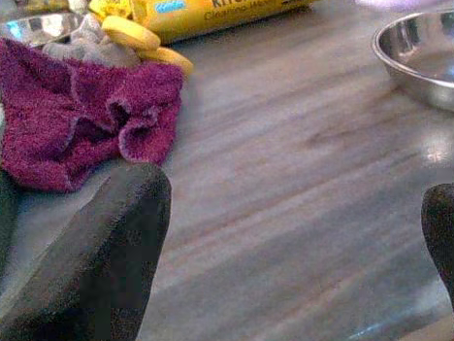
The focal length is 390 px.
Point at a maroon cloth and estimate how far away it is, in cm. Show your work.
Pixel: (68, 110)
Endpoints: (4, 111), (174, 138)
Span in the image = √((174 − 4)² + (138 − 111)²) = 172 px
Real span ≈ 10.0 cm
Depth = focal length × real span / span in the image = 390 × 10.0 / 172 = 22.7 cm
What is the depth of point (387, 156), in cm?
21.1
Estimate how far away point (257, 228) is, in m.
0.178
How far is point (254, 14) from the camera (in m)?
0.404
